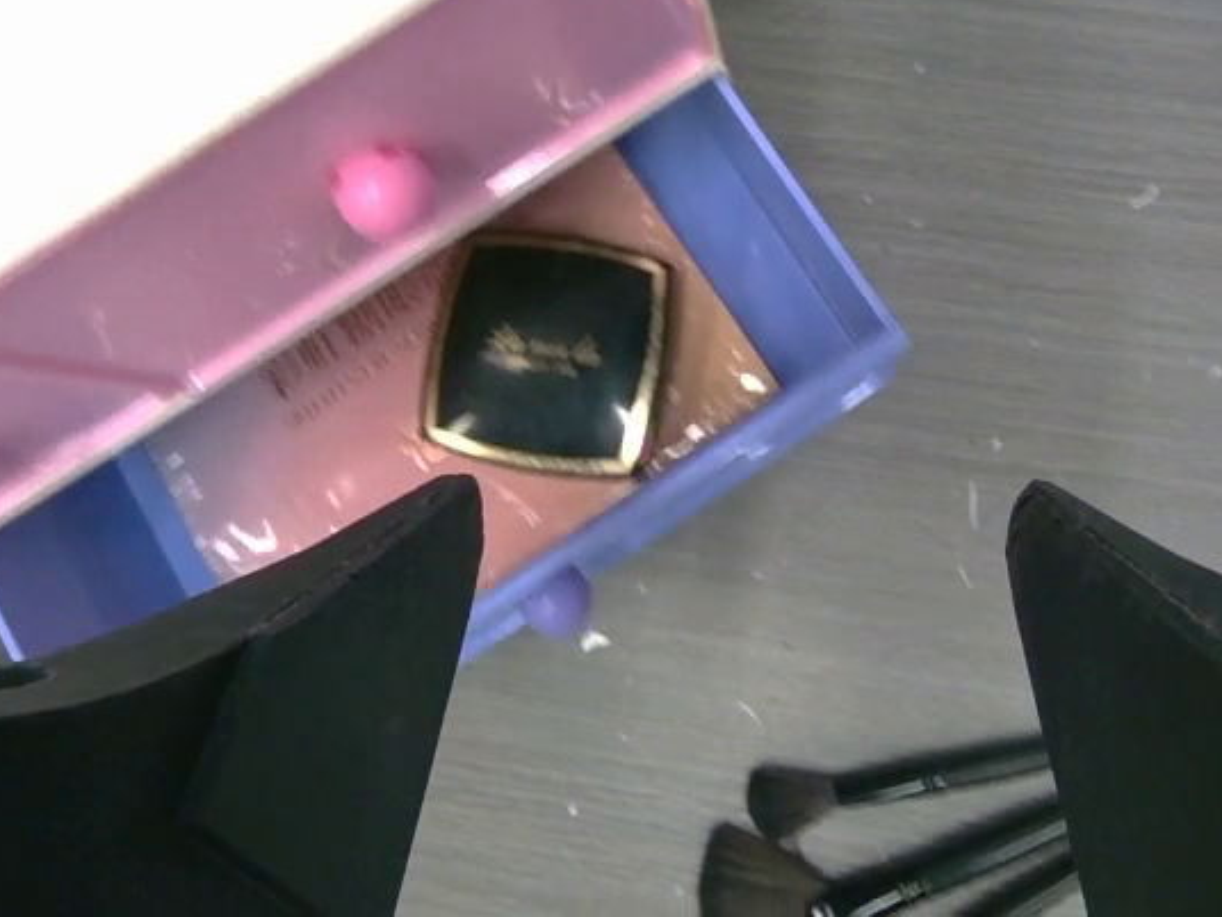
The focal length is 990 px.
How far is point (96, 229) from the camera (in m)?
0.164
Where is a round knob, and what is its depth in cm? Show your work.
Pixel: (381, 181)
Endpoints: (333, 195), (434, 195)
Apparent size = 434 - 333 = 101 px
Physical size: about 1.9 cm
Depth = focal length * physical size / apparent size = 990 * 1.9 / 101 = 18.6 cm
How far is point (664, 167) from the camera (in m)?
0.306
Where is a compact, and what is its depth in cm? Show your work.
Pixel: (550, 341)
Endpoints: (530, 469), (562, 241)
Apparent size = sqrt((562 - 530)^2 + (469 - 241)^2) = 230 px
Physical size: about 6.4 cm
Depth = focal length * physical size / apparent size = 990 * 6.4 / 230 = 27.5 cm
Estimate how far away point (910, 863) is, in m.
0.357
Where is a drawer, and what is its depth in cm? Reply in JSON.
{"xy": [94, 562], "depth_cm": 27.6}
